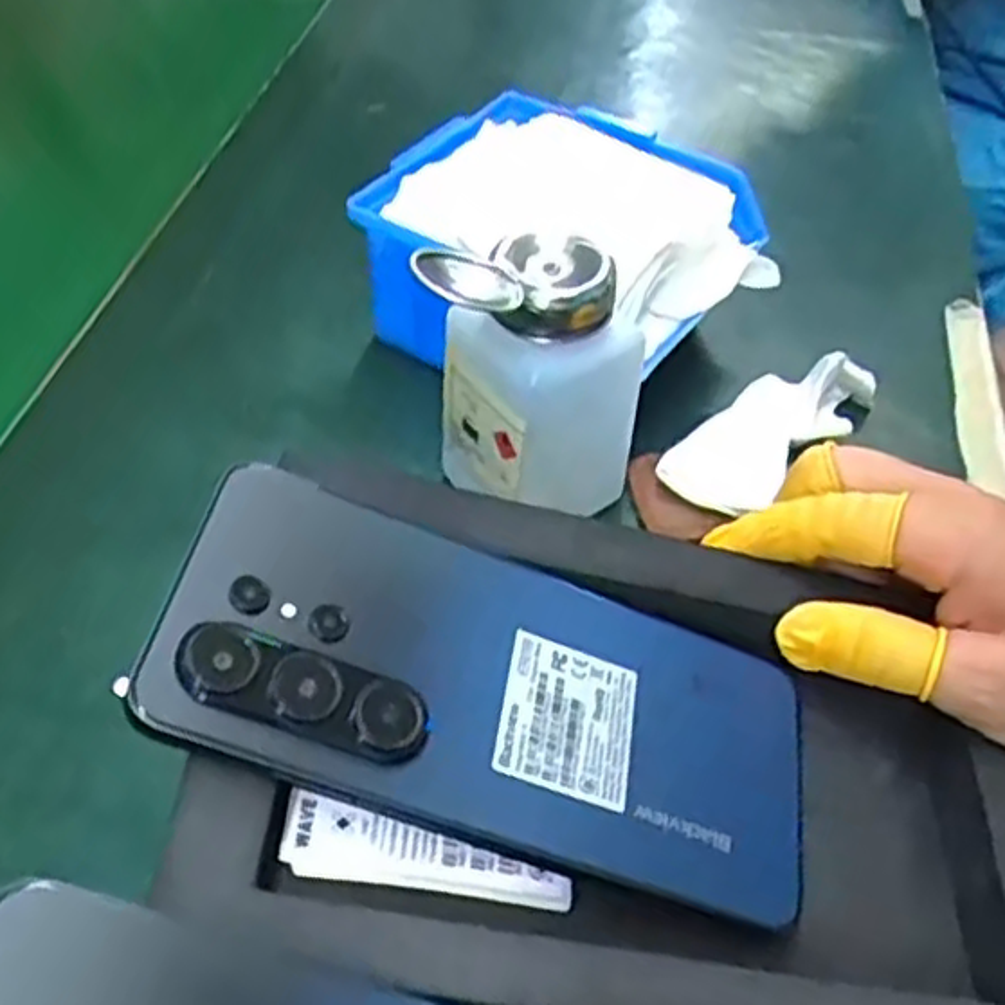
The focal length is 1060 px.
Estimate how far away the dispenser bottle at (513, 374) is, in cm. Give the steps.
Opposite edges: (529, 231), (529, 505)
Real span parallel to the image plane ≈ 9.2 cm
Apparent span = 505 - 231 = 274 px
Depth = focal length × real span / apparent span = 1060 × 9.2 / 274 = 35.6 cm
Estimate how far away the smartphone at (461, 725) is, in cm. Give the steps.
Opposite edges: (175, 585), (798, 817)
Real span parallel to the image plane ≈ 16.7 cm
Apparent span = √((798 - 175)² + (817 - 585)²) = 665 px
Depth = focal length × real span / apparent span = 1060 × 16.7 / 665 = 26.6 cm
